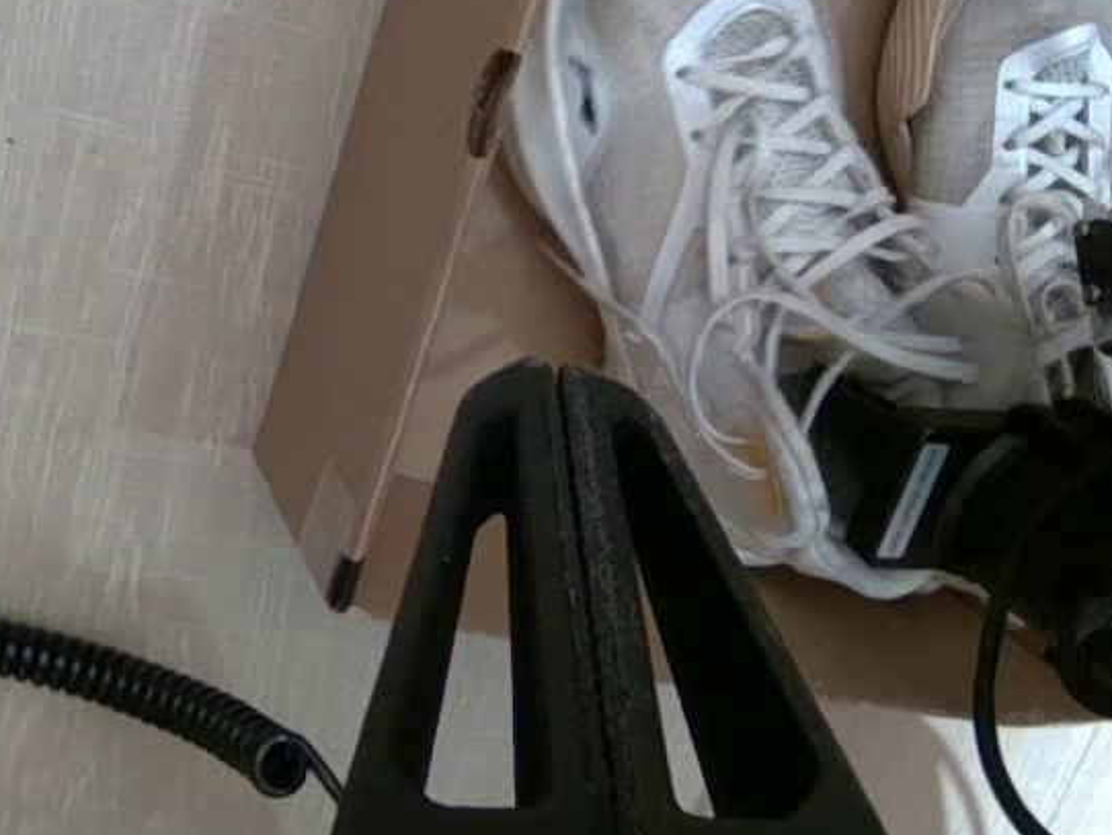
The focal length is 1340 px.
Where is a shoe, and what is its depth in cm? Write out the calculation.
Position in the image: (696, 169)
Edge pixels: (569, 254), (866, 152)
Apparent size = sqrt((866 - 569)^2 + (254 - 152)^2) = 314 px
Physical size: about 10.8 cm
Depth = focal length * physical size / apparent size = 1340 * 10.8 / 314 = 46.1 cm
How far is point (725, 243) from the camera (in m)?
0.450
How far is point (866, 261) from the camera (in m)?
0.461
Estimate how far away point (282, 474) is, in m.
0.480
